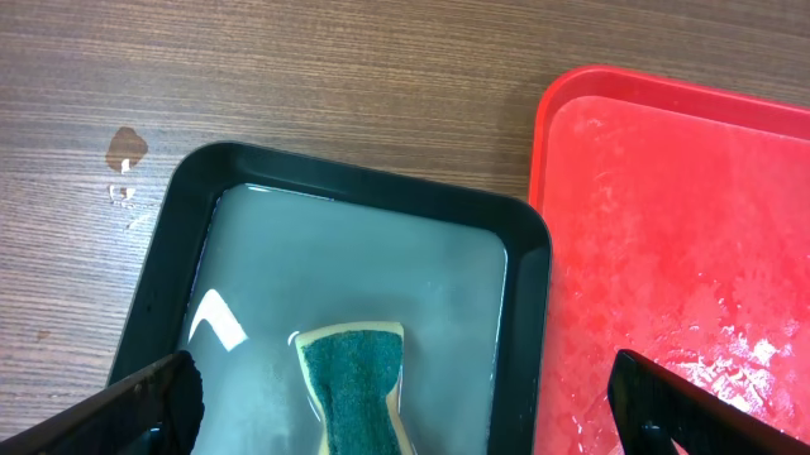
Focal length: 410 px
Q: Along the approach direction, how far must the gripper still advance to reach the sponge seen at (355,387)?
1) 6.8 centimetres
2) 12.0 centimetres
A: 1
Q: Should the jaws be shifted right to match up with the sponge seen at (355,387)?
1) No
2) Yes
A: 1
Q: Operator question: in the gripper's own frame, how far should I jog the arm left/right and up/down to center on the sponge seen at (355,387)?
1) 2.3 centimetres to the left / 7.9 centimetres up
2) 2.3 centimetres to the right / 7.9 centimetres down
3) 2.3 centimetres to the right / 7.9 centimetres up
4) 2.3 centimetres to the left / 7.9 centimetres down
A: 4
